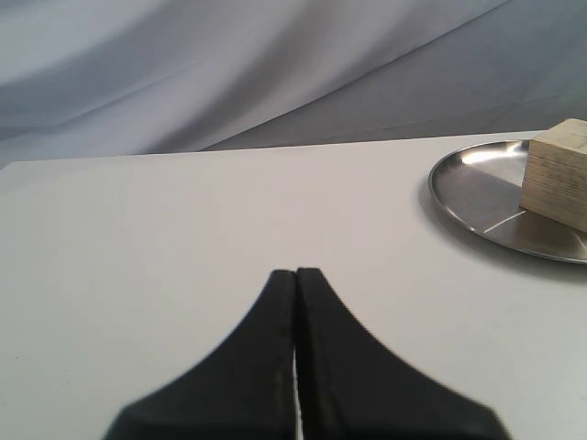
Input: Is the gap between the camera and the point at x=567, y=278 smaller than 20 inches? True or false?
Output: True.
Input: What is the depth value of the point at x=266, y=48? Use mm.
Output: 846
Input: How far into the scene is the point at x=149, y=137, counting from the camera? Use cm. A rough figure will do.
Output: 91
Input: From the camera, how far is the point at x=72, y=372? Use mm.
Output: 336
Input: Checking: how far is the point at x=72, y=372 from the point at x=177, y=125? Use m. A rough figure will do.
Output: 0.64
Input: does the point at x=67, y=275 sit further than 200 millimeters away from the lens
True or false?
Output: True.
